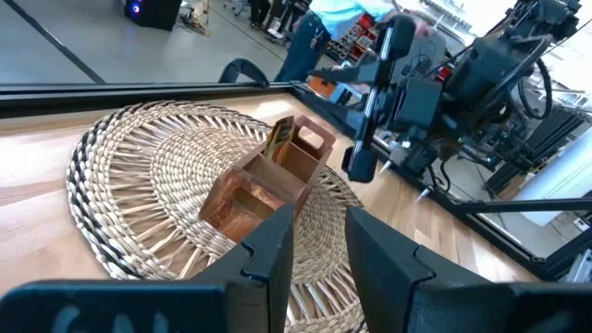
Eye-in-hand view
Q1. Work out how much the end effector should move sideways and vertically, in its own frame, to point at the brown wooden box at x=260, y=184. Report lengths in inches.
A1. 1.7 left, 1.9 down

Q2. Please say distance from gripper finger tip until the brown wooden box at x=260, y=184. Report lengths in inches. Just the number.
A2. 6.3

